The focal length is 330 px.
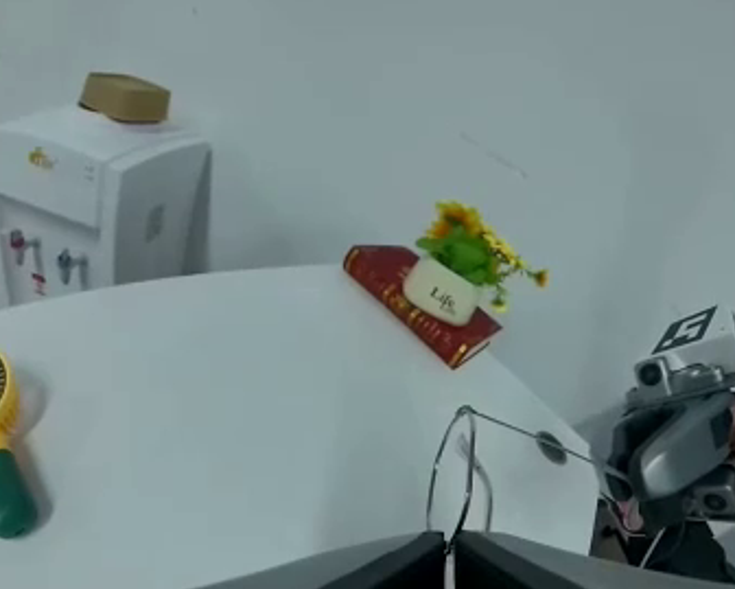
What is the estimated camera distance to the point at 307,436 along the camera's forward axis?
1.024ft

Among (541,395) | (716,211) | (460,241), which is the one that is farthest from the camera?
(541,395)

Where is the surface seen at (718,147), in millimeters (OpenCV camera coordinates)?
(835, -436, 537)

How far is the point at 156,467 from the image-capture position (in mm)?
232

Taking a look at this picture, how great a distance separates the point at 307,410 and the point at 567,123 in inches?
28.99

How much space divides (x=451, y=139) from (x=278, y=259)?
0.467 m

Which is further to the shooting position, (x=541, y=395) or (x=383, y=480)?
(x=541, y=395)

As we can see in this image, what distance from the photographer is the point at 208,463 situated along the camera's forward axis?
0.253 metres

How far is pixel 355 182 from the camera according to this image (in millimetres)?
721

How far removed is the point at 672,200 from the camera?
626mm

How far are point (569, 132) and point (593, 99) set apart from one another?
0.091 meters

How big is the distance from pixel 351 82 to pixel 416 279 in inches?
16.56

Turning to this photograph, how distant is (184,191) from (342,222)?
0.335 meters

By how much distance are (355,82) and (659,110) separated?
2.169 feet

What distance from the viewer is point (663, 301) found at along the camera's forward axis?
0.755 meters

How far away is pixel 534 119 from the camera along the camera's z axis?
61.4cm

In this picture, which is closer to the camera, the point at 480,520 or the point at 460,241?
the point at 480,520

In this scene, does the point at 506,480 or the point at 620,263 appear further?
the point at 620,263

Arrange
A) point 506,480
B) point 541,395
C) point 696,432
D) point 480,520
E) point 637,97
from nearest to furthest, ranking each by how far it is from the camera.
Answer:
point 696,432, point 480,520, point 506,480, point 637,97, point 541,395

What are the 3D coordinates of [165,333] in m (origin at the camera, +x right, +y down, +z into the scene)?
(-0.220, 0.035, 0.348)

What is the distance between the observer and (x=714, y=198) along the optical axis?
59.4cm

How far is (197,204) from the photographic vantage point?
2.493ft

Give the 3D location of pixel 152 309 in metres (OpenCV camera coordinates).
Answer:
(-0.247, 0.009, 0.368)
